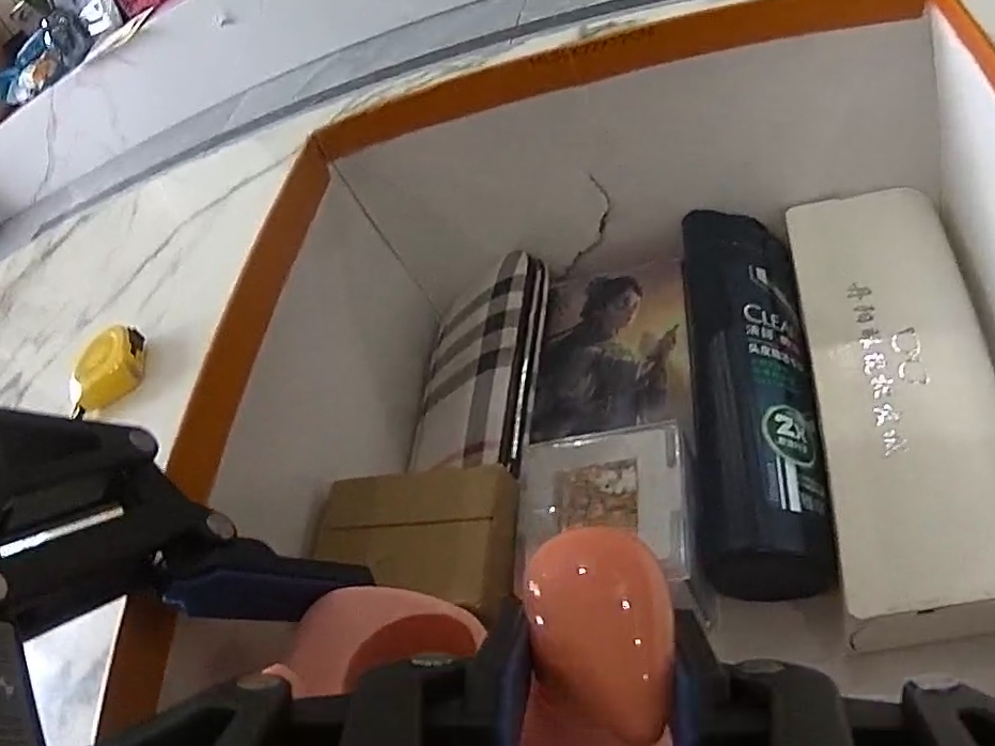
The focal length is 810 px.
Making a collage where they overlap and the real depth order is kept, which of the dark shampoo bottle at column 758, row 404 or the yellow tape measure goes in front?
The dark shampoo bottle

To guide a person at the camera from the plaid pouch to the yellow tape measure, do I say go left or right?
Left

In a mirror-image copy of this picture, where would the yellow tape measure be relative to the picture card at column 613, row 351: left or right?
Right

